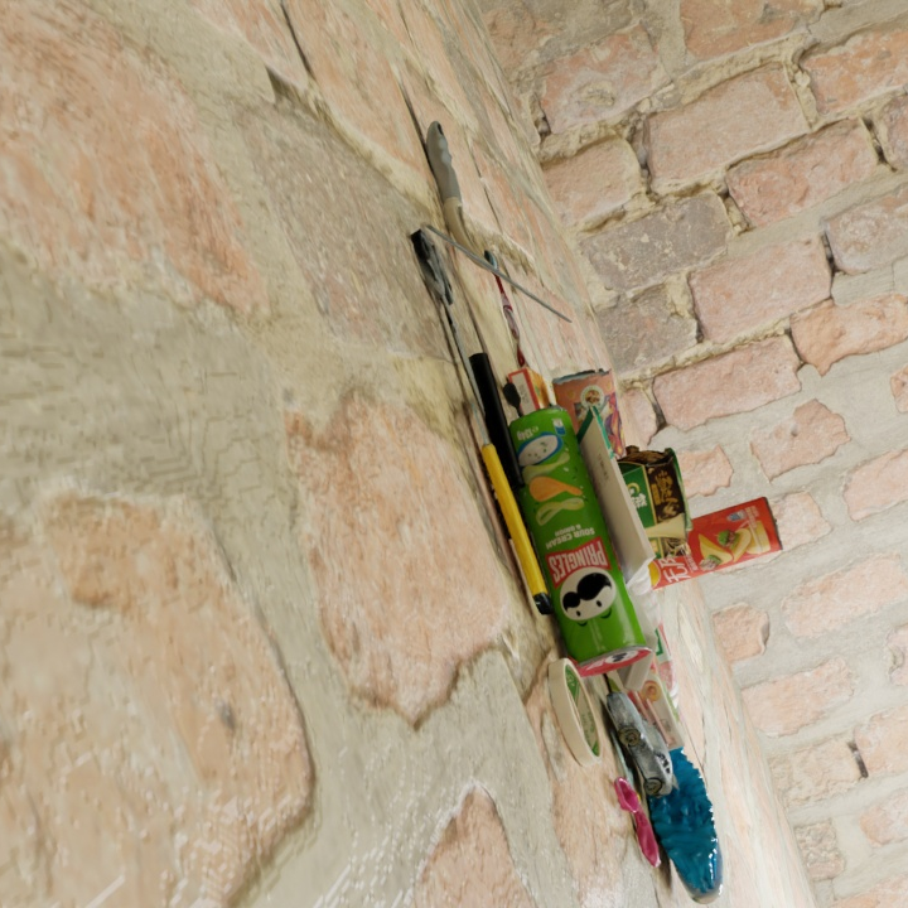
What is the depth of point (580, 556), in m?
0.989
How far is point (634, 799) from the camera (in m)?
1.016
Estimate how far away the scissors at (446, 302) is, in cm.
101.8
